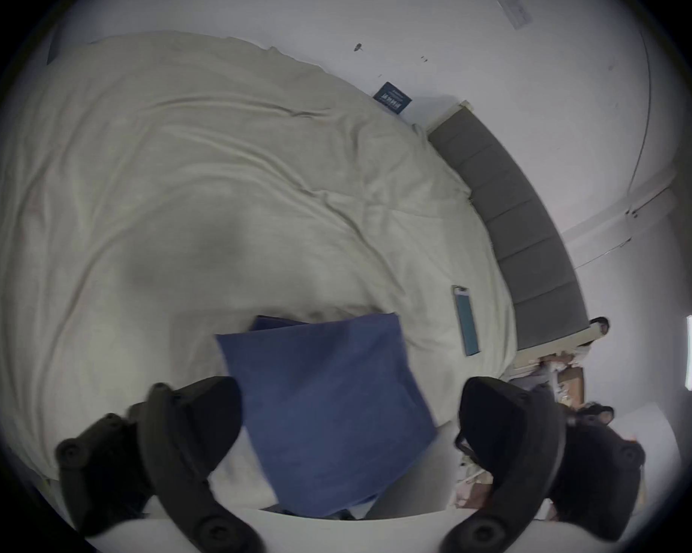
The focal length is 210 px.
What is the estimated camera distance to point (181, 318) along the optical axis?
15.2 cm

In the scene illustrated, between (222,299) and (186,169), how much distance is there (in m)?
0.165

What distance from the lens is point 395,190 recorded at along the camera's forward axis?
1.422 feet

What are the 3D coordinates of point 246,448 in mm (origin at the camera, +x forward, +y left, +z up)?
(141, 92, -159)

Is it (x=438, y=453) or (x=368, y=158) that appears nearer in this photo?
(x=438, y=453)

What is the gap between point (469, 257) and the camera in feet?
1.794

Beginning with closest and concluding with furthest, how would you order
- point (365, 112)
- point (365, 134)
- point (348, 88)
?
point (365, 134) < point (365, 112) < point (348, 88)

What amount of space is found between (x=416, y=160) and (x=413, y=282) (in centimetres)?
47.1

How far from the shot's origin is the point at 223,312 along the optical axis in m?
0.179

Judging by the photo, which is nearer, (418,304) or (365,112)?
(418,304)

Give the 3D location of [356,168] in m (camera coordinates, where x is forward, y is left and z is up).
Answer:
(0.376, -0.019, 0.207)

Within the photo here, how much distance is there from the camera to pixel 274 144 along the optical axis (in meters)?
0.277

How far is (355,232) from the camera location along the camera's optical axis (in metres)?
0.314

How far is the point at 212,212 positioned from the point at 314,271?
13.8cm

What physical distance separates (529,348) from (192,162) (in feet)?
3.109

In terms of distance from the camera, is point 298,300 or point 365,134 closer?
point 298,300

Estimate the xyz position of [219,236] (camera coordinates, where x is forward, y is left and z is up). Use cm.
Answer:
(19.7, 13.3, 4.2)

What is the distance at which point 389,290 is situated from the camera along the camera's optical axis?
1.041ft

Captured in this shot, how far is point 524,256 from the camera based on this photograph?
1.828ft

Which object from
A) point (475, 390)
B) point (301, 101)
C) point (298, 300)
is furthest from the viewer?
point (301, 101)

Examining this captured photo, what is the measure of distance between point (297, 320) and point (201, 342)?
4.00 inches

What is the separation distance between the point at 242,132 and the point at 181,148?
98mm

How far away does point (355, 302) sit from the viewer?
27.3 centimetres
